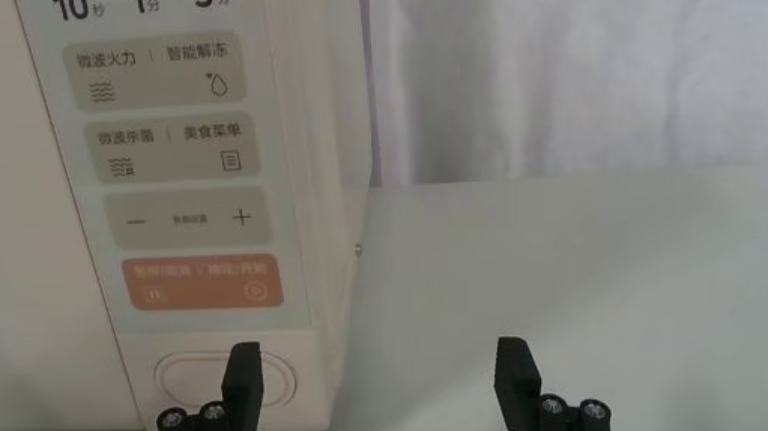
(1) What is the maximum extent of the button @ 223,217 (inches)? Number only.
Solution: 2.2
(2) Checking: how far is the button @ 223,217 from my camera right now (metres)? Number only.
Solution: 0.207
